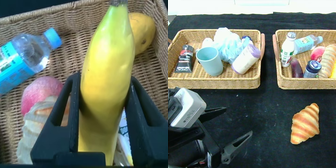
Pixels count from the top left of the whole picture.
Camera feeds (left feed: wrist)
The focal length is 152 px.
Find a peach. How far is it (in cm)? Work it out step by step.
Position in the image: (41, 93)
Edges: (21, 102), (58, 81)
Apparent span = √((58 - 21)² + (102 - 81)²) = 43 px
True span ≈ 5.8 cm
Distance from the camera = focal length × true span / apparent span = 152 × 5.8 / 43 = 20.5 cm
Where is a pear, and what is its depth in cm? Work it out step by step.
Position in the image: (142, 29)
Edges: (140, 13), (146, 48)
Apparent span = √((146 - 140)² + (48 - 13)²) = 36 px
True span ≈ 5.5 cm
Distance from the camera = focal length × true span / apparent span = 152 × 5.5 / 36 = 23.2 cm
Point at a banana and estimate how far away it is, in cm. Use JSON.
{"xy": [107, 70], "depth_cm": 9.3}
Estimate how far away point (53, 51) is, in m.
0.294
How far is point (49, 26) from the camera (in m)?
0.275
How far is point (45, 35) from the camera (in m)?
0.250
